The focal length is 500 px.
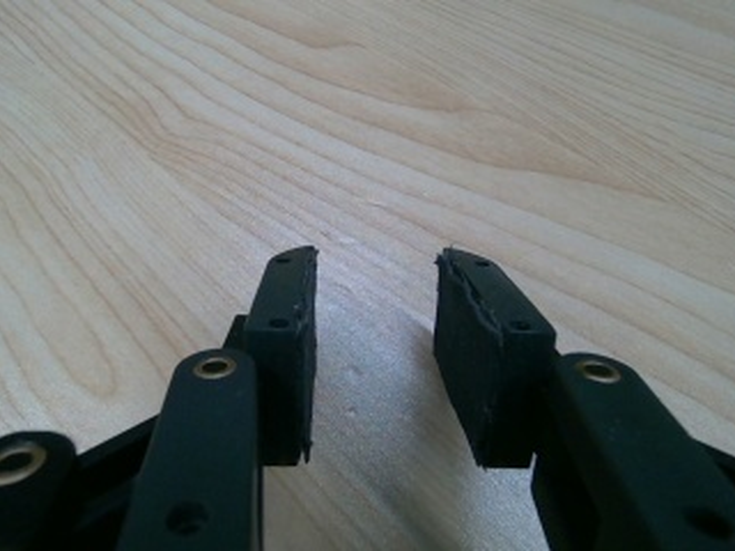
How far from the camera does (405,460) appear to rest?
0.097 meters

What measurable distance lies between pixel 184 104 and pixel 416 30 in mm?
88

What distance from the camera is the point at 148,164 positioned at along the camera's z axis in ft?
0.449

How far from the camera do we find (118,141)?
141mm

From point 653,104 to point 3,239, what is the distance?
19.4 cm

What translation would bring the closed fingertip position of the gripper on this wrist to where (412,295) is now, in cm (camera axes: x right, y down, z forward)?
(0.9, -0.2, 0.6)

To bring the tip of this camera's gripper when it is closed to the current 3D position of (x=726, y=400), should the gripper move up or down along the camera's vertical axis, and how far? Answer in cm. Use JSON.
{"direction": "down", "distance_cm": 2.0}

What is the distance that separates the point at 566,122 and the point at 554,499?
122 mm

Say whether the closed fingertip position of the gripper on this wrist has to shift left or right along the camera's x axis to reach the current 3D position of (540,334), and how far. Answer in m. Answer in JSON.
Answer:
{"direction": "right", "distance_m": 0.022}

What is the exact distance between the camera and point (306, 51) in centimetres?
17.1

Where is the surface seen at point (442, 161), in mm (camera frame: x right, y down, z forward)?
(21, -32, 144)

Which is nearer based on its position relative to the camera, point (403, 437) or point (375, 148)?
point (403, 437)

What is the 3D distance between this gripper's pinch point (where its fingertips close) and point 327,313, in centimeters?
1.1

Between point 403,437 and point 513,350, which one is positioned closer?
point 513,350

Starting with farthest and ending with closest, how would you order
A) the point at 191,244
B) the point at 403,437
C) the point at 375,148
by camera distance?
the point at 375,148 > the point at 191,244 > the point at 403,437

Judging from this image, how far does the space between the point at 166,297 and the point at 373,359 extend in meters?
0.050

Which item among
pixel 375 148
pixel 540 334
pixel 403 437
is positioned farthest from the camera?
pixel 375 148

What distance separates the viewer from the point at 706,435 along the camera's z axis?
103 mm

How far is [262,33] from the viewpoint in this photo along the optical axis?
17.6 centimetres

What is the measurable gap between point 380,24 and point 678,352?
0.145 metres

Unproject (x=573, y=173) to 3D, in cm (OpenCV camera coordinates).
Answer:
(5.8, -2.9, 14.5)

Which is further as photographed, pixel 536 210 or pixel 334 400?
pixel 536 210

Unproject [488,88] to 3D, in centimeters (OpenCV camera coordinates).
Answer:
(3.9, -6.1, 16.5)

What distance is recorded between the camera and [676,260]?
0.129m

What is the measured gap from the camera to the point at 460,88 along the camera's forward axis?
164mm

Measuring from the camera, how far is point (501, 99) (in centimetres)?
16.2
